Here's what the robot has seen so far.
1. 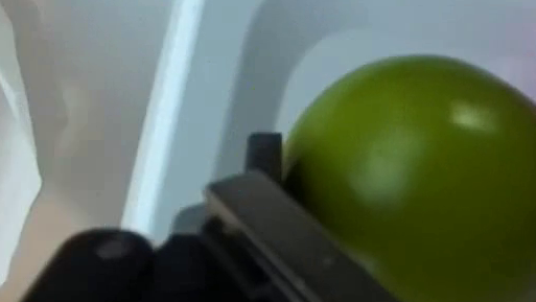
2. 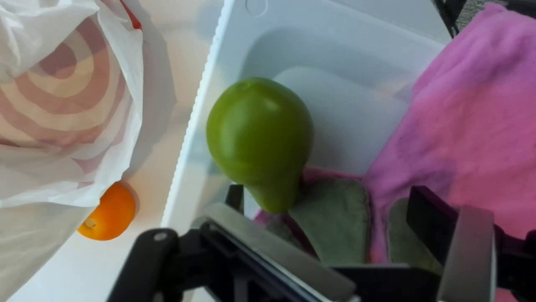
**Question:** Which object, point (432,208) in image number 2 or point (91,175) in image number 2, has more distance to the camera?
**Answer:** point (91,175) in image number 2

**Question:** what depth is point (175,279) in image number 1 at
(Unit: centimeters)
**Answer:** 11.5 cm

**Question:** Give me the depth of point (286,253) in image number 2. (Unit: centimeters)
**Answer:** 8.8 cm

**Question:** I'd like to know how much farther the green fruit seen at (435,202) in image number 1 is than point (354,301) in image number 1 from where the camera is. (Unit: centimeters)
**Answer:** 5.2 cm

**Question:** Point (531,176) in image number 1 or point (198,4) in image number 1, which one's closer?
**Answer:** point (531,176) in image number 1

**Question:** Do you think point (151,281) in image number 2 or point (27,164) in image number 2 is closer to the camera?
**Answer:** point (151,281) in image number 2

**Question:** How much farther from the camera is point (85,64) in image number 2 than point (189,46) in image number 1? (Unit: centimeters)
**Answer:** 9.0 cm

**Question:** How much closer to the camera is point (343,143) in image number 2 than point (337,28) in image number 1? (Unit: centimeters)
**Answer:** 5.3 cm

